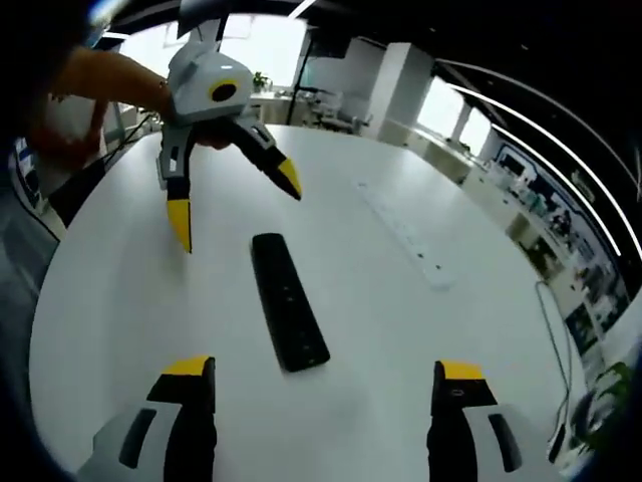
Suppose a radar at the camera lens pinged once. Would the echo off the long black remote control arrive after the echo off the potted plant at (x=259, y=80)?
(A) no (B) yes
A
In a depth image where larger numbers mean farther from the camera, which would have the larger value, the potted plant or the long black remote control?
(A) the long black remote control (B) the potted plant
B
